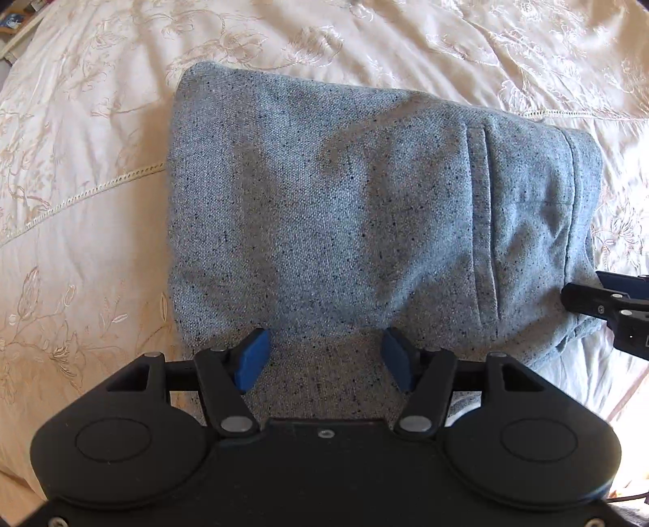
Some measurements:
grey-blue speckled pants (x, y): x=324, y=211
depth to the spot at pixel x=336, y=449 (m): 0.053
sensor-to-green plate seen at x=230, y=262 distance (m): Not in the image
